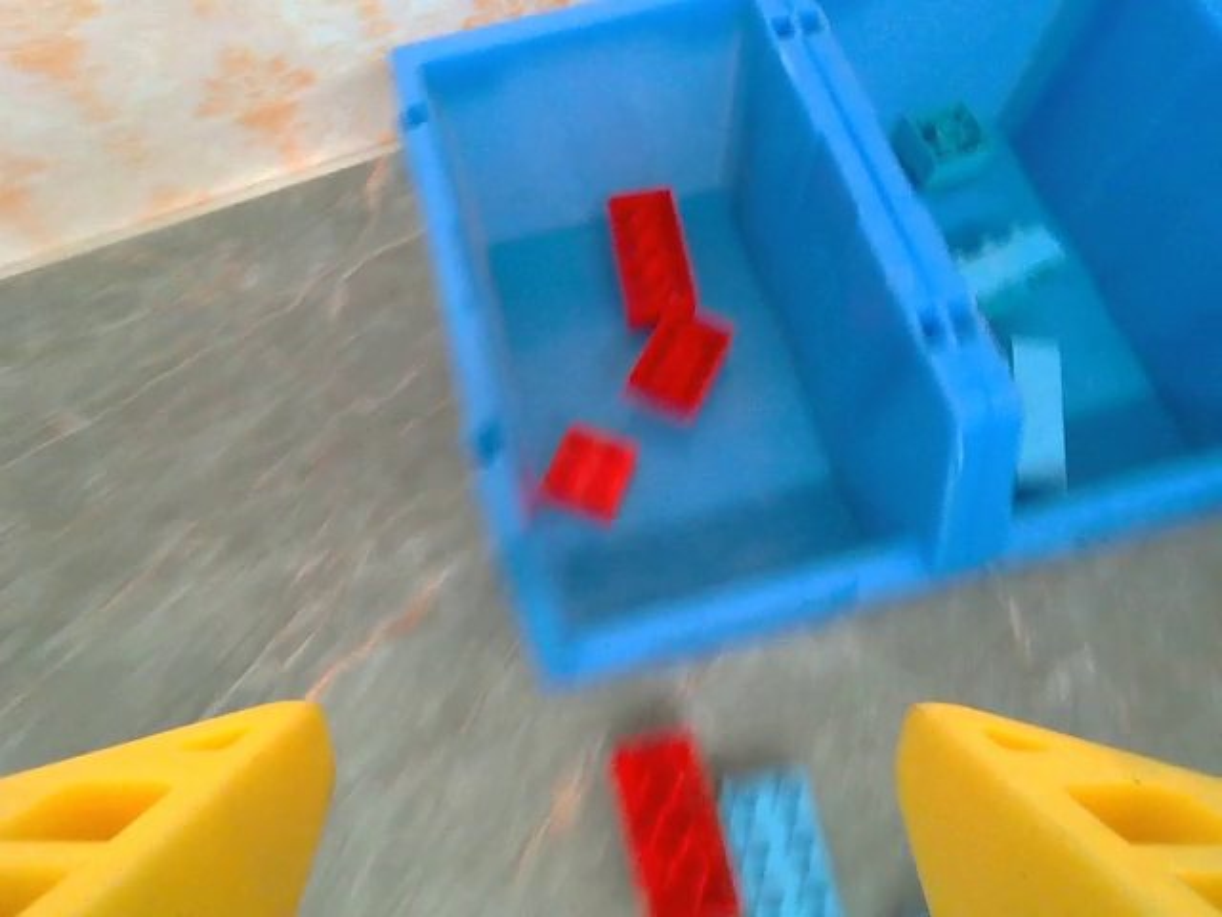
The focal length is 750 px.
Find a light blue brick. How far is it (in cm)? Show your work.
Position in the image: (779, 854)
Edges: (731, 861), (824, 837)
Size in pixels = sqrt((824 - 731)^2 + (861 - 837)^2) = 96 px
Physical size ≈ 3.4 cm
Distance = focal length * physical size / size in pixels = 750 * 3.4 / 96 = 26.6 cm
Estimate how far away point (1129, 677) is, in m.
0.295
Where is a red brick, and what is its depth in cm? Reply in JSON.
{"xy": [673, 822], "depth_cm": 26.8}
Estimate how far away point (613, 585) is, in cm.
31.8
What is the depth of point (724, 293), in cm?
36.5
